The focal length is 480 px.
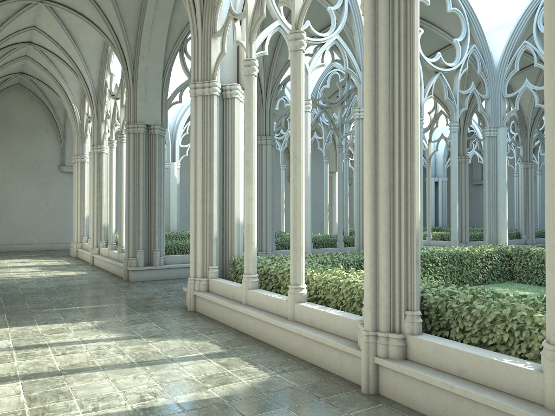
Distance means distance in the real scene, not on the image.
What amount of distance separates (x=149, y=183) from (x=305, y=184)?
16.0ft

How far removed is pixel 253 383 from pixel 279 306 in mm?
1641

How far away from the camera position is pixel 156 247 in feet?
41.3

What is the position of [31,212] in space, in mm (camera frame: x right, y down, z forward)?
(-11567, 217, 22619)

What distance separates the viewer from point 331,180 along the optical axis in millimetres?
26523

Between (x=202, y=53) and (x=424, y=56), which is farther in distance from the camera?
(x=424, y=56)

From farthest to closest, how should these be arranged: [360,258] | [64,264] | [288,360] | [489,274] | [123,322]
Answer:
1. [64,264]
2. [489,274]
3. [360,258]
4. [123,322]
5. [288,360]

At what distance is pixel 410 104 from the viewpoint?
14.9 ft

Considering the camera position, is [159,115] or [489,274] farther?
[159,115]

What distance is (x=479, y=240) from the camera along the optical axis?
20747mm

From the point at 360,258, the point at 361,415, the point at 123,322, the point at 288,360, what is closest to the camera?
the point at 361,415

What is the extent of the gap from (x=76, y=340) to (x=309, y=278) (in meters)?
3.27

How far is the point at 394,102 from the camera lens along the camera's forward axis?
460cm

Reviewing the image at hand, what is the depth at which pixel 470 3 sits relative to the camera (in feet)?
40.6

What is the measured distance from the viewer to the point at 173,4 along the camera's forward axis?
11972 mm

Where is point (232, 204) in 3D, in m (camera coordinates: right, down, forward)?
(-0.82, -0.06, 8.66)

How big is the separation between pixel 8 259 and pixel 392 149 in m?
17.8

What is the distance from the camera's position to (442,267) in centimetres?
1061

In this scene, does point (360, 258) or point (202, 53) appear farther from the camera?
point (360, 258)

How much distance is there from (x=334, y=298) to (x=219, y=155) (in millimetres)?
3777

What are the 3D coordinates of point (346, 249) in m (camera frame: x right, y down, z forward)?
(2.33, 1.40, 16.23)

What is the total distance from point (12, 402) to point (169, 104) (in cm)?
998

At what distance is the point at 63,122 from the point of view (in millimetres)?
23026
